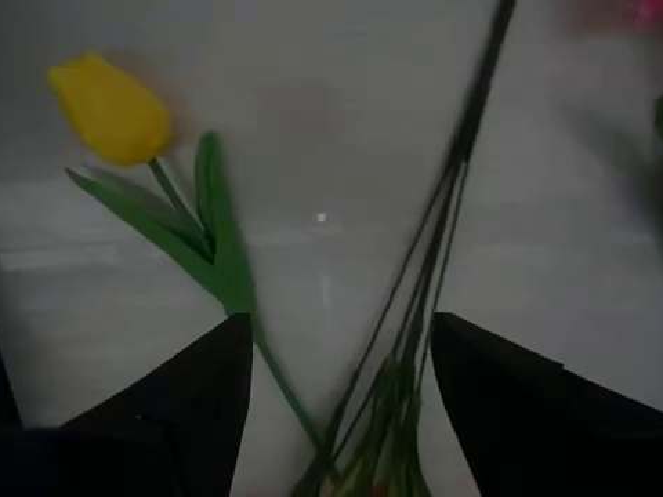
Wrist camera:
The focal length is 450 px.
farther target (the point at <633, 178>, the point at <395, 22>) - The point at <633, 178>.
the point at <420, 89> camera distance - 20.4 cm.
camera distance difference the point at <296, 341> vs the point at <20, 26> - 5.9 cm.
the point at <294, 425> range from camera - 25.7 cm.
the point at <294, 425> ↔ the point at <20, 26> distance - 23.9 cm.
